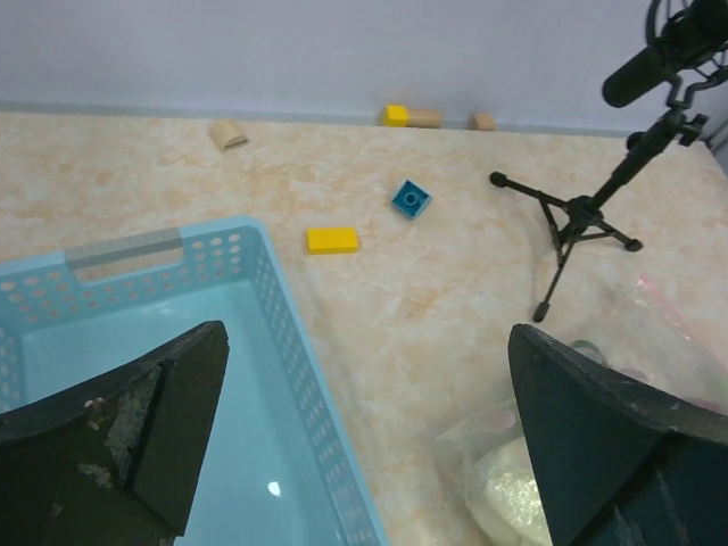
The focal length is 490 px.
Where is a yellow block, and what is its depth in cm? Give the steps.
Pixel: (327, 239)
Edge pixels: (307, 242), (357, 239)
Size in pixels = sqrt((357 - 307)**2 + (242 - 239)**2) = 50 px
Physical size ~ 5.1 cm
Depth = focal length * physical size / size in pixels = 490 * 5.1 / 50 = 50.0 cm
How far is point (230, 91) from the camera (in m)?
0.575
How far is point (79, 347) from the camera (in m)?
0.397
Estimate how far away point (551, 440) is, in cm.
11.4
